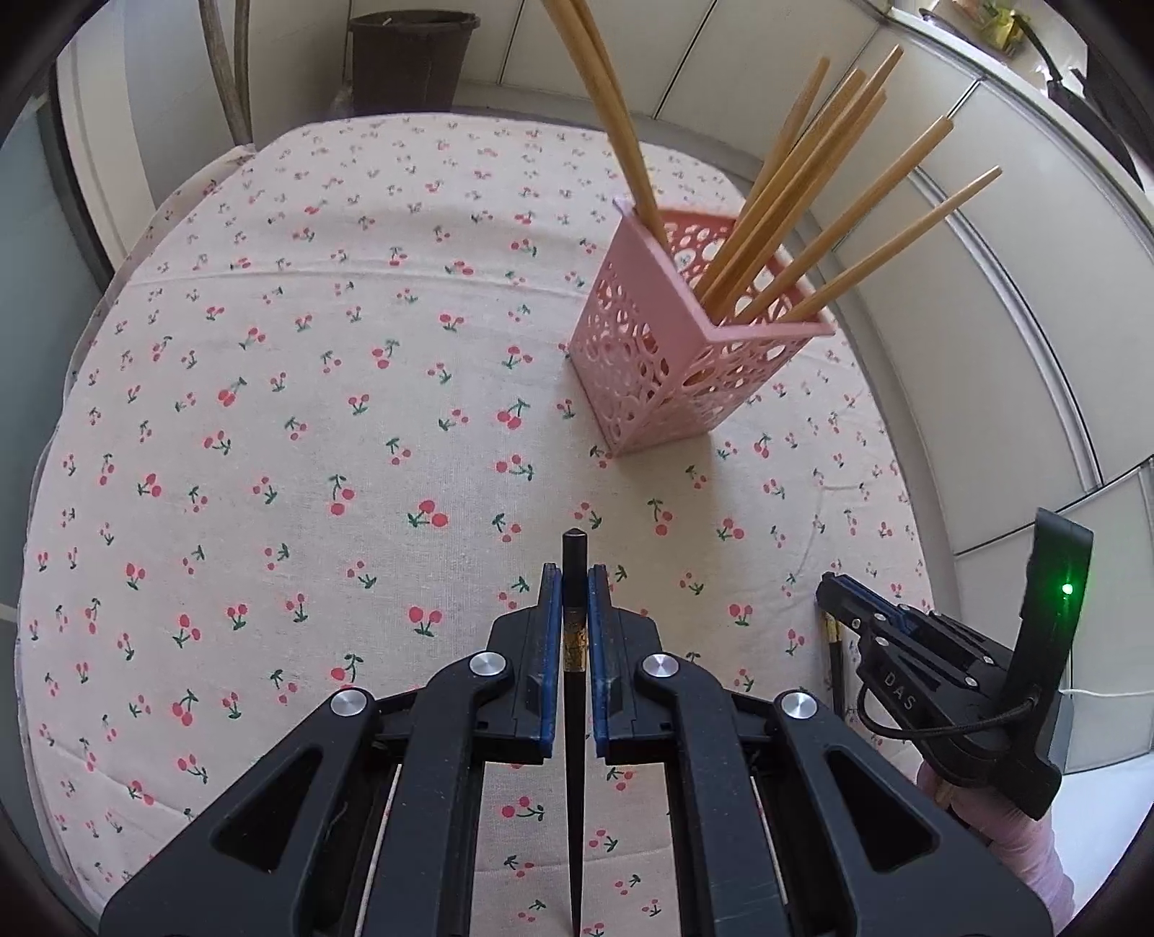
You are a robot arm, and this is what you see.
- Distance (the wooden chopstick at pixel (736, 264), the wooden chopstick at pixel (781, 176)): 1.9 inches
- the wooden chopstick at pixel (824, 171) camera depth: 5.4 inches
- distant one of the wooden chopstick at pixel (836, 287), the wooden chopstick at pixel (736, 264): the wooden chopstick at pixel (736, 264)
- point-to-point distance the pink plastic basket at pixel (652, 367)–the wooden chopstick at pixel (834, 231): 4.1 inches
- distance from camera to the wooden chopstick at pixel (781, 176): 5.9 inches
